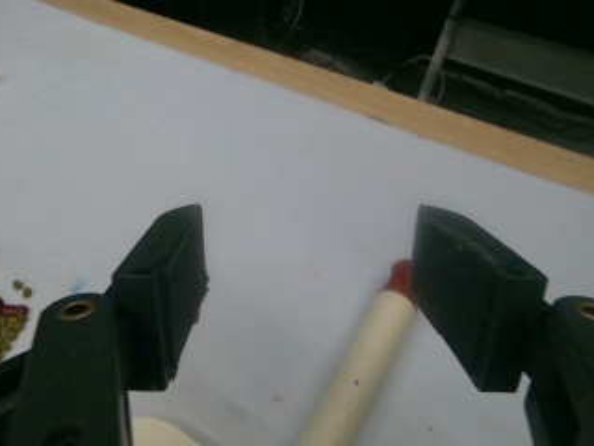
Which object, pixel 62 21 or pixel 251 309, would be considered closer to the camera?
pixel 251 309

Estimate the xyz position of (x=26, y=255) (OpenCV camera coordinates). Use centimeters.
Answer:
(-16.4, 2.0, 23.6)

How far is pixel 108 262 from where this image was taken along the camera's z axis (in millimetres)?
239

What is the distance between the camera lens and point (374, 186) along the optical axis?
313 millimetres

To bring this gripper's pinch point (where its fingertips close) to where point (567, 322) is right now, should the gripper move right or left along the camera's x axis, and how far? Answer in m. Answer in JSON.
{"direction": "right", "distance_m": 0.040}

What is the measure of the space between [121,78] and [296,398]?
0.34 metres

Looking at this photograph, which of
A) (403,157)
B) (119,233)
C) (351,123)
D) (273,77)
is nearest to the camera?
(119,233)

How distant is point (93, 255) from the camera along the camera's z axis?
0.24 m

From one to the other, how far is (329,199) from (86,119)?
22.0 centimetres

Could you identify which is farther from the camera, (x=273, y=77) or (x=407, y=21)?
(x=407, y=21)

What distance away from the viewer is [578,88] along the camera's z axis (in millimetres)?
1384

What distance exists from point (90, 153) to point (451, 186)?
0.28m

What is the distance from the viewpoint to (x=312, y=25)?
182.7 centimetres

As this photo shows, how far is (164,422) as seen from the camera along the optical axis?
162mm

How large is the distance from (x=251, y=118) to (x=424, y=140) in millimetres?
154

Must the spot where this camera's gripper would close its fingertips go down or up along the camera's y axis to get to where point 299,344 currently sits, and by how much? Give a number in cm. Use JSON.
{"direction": "down", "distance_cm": 5.9}

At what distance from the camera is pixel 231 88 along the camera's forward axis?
39.2 cm

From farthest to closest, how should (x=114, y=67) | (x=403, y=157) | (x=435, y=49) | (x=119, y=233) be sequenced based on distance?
1. (x=435, y=49)
2. (x=114, y=67)
3. (x=403, y=157)
4. (x=119, y=233)

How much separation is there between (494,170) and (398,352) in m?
0.20

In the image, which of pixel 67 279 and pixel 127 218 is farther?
pixel 127 218

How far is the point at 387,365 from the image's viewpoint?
0.20m

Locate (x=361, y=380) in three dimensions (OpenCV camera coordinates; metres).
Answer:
(0.029, 0.072, 0.187)

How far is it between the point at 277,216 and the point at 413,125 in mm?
199

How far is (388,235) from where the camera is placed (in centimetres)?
28.0

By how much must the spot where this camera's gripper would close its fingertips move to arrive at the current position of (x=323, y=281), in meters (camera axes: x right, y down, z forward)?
(0.013, 0.029, 0.135)

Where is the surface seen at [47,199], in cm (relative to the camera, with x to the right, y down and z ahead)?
(-17.3, -1.6, 26.9)

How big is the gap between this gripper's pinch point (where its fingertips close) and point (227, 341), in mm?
123
